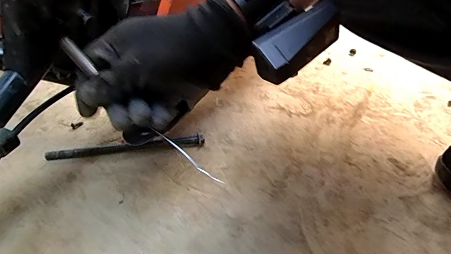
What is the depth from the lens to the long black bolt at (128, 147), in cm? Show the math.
Edge pixels: (44, 155), (204, 139)
Real span across the view ≈ 20.6 cm
Apparent span = √((204 − 44)² + (155 − 139)²) = 161 px
Focal length ≈ 310 px
Distance = focal length × real span ÷ apparent span = 310 × 20.6 ÷ 161 = 39.7 cm
